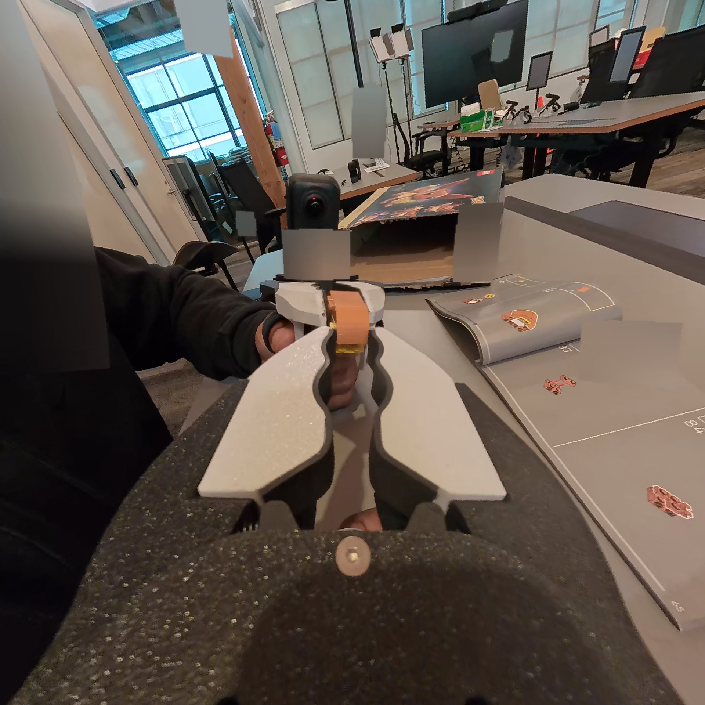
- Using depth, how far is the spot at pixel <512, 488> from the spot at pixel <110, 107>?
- They're about 4385 millimeters apart.
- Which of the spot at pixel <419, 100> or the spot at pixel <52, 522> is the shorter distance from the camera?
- The spot at pixel <52, 522> is nearer the lens.
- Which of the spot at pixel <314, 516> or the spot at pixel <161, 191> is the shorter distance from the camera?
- The spot at pixel <314, 516> is nearer the lens.
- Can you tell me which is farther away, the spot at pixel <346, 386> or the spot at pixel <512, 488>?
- My answer is the spot at pixel <346, 386>.
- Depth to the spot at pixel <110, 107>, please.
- It's 2860 millimeters away.
